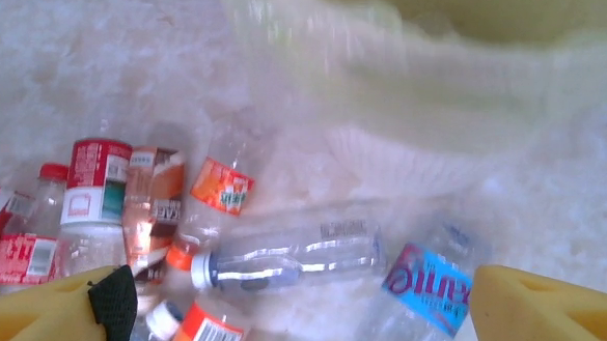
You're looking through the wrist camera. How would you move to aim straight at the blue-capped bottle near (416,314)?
Right by 4 inches / down by 8 inches.

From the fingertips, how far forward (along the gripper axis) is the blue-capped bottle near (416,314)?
Approx. 6 inches.

